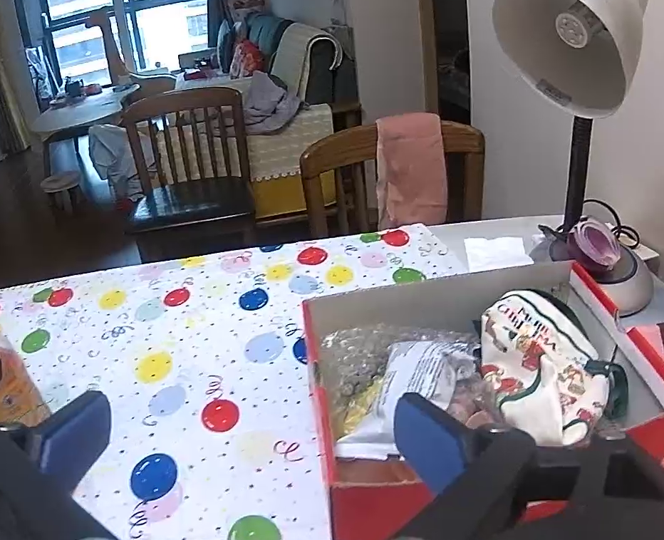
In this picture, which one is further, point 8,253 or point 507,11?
point 8,253

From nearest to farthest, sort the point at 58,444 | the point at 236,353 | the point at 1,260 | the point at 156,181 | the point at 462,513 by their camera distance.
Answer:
the point at 462,513
the point at 58,444
the point at 236,353
the point at 156,181
the point at 1,260

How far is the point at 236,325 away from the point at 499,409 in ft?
1.16

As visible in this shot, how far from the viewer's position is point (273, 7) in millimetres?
3741

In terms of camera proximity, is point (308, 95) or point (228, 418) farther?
point (308, 95)

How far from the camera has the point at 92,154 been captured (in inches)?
97.52

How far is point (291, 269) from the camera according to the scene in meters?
0.71

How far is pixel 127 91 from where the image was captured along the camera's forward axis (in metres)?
3.64

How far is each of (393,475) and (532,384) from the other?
12.0 cm

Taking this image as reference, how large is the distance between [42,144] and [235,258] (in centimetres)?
293.5

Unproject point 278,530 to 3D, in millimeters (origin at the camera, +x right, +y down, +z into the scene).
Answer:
(-36, 202, 376)

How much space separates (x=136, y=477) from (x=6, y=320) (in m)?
0.38

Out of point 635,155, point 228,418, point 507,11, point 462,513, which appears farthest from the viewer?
point 635,155

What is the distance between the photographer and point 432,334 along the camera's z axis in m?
0.48

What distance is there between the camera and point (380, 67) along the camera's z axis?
81.27 inches

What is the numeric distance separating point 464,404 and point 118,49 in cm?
484.4

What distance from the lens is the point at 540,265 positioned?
0.48 m

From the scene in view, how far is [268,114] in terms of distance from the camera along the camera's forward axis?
1933mm

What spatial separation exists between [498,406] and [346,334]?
0.17m

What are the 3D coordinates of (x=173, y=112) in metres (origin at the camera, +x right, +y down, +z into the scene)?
(-0.563, -0.574, 1.809)

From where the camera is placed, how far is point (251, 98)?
6.673ft

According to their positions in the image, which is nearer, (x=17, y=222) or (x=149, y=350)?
(x=149, y=350)

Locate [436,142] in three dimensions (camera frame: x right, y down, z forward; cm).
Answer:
(23.7, -28.1, 115.2)
